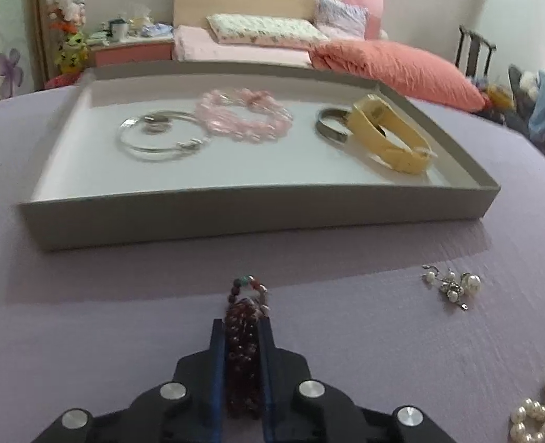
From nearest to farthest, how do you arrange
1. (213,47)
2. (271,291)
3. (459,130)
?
(271,291) < (459,130) < (213,47)

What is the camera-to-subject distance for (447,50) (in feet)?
7.849

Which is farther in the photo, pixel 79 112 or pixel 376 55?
pixel 376 55

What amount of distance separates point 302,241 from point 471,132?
400 millimetres

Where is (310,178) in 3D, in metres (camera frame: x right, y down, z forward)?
(0.026, -0.030, 0.221)

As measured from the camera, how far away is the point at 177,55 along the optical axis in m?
1.479

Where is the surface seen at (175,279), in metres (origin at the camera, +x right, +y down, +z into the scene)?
(-0.046, 0.027, 0.145)

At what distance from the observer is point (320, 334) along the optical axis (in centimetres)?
13.8

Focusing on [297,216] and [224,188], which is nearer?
[224,188]

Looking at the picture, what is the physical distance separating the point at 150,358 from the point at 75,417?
0.200 ft

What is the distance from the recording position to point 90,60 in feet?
4.829

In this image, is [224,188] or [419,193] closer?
[224,188]

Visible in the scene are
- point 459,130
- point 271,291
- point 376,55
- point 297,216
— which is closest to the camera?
point 271,291

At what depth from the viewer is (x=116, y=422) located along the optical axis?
0.202ft

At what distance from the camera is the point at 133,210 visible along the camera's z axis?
137 mm

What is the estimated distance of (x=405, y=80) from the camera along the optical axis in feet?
3.568

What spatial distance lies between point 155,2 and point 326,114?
6.461 feet

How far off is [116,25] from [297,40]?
1.049 m

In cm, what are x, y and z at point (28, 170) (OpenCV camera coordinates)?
(-13.1, -3.1, 13.6)

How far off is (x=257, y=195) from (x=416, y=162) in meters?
0.159

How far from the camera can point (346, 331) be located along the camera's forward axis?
14.2 cm

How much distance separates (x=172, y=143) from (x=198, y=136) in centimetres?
2.3

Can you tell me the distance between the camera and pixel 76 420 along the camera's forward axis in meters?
0.054
